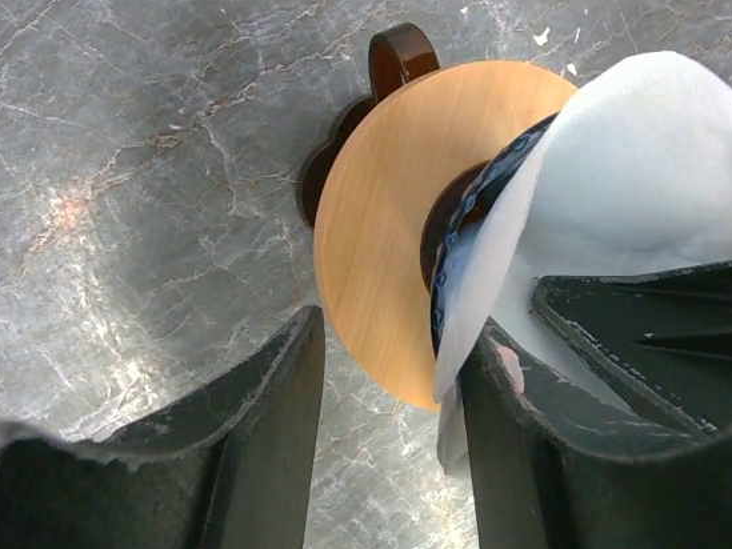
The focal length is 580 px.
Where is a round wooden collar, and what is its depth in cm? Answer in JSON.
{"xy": [444, 123], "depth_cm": 18.0}
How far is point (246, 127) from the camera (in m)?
0.245
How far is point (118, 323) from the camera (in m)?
0.240
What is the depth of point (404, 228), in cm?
18.0
